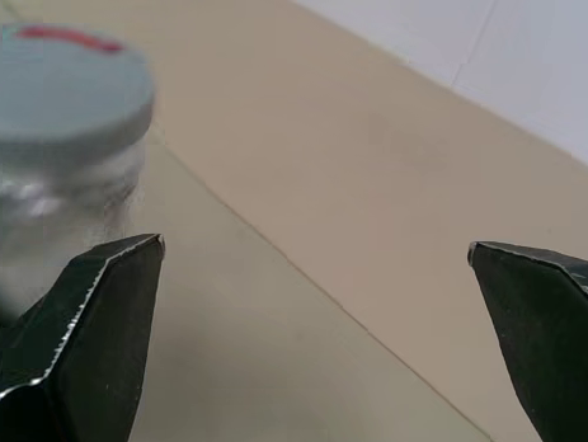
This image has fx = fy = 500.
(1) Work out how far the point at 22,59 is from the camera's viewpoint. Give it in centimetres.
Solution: 10.3 cm
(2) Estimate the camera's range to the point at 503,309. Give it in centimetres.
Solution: 9.1 cm
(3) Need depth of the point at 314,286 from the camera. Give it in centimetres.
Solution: 31.4 cm
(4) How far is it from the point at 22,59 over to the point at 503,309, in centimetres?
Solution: 11.1 cm
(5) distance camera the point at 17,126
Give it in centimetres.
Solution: 9.0 cm
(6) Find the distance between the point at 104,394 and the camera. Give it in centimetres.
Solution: 6.8 cm
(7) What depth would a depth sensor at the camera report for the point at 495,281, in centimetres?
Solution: 9.3 cm
